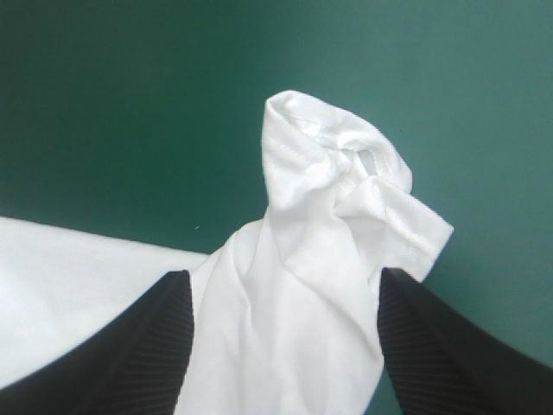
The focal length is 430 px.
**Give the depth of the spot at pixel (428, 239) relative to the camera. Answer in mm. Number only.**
214

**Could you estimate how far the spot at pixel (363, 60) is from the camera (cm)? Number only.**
22.5

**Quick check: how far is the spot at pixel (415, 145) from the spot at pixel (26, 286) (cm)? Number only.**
25.0

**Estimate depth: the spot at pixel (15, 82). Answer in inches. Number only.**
11.2

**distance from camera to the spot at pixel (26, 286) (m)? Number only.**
0.273

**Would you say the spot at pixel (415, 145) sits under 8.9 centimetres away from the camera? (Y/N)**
N.

